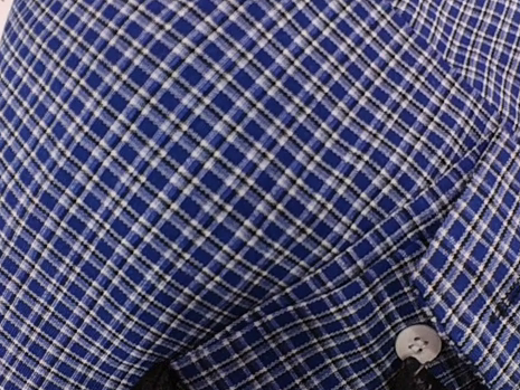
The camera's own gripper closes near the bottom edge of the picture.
How much must you move, and which ways, to put your fingers on the shirt located at column 275, row 143?
Answer:
0.2 cm to the left, 6.0 cm up and 1.7 cm forward, gripper frame.
Compute the displacement from the fingertips to the white button located at column 419, row 343 in the end-effector frame.
Answer:
Roughly 3.5 cm to the right, 1.3 cm up and 0.0 cm forward.
